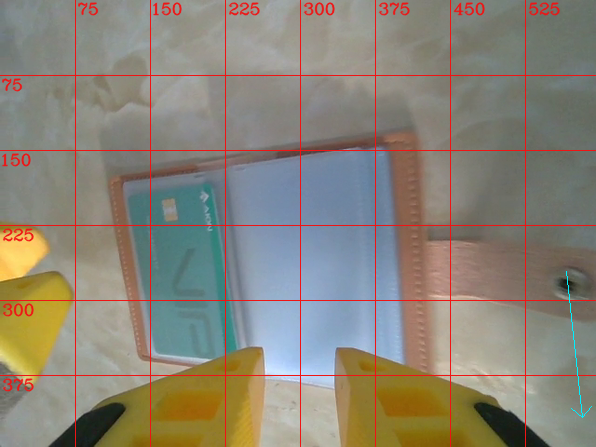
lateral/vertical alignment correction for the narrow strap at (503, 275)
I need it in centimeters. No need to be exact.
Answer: It needs 7 cm to the right and 0 cm up.
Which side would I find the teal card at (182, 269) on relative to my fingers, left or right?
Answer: Left, no doubt.
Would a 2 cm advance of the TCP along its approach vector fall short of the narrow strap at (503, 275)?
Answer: yes
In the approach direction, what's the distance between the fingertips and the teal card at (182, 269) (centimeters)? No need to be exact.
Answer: 8 cm from the fingertips.
